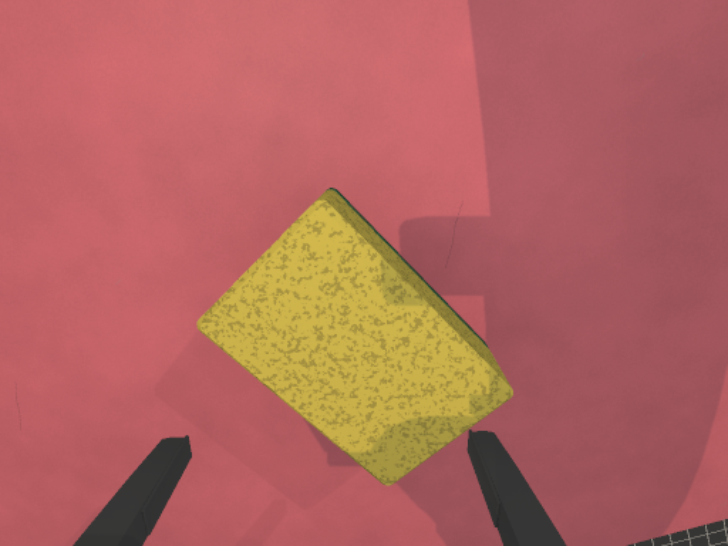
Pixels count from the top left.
(1) How big is the depth gap between the point at (x=711, y=441) and the sponge located at (x=357, y=341)?
Solution: Approx. 2.1 inches
(2) Which object has the greater depth, the point at (x=255, y=454) or the point at (x=501, y=285)?
Solution: The point at (x=255, y=454)
(3) How far away from the viewer does the point at (x=186, y=196) sit?
Solution: Approx. 6.1 inches
(4) i need the depth for the point at (x=68, y=61)
Solution: Approx. 5.5 inches
(5) How far into the scene is the point at (x=414, y=388), counting from the camera?
Solution: Approx. 5.4 inches
(6) is the point at (x=47, y=397) further away than 10 inches from cam
Solution: No
